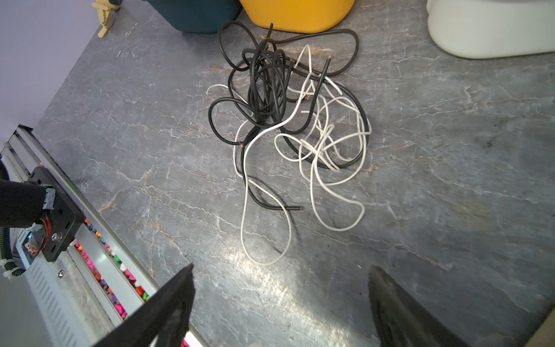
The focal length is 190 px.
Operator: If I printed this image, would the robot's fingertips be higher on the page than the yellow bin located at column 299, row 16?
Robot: No.
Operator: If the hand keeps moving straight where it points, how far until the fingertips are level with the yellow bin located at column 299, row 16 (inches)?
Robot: Ignoring sideways offset, the yellow bin located at column 299, row 16 is ahead of the fingertips along the gripper's axis by 7.4 in.
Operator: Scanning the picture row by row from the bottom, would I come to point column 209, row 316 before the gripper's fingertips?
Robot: Yes.
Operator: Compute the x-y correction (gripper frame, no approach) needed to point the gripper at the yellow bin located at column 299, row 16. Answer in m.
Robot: To line the gripper up with the yellow bin located at column 299, row 16 in its own frame, it should move 0.023 m to the right and 0.128 m up.
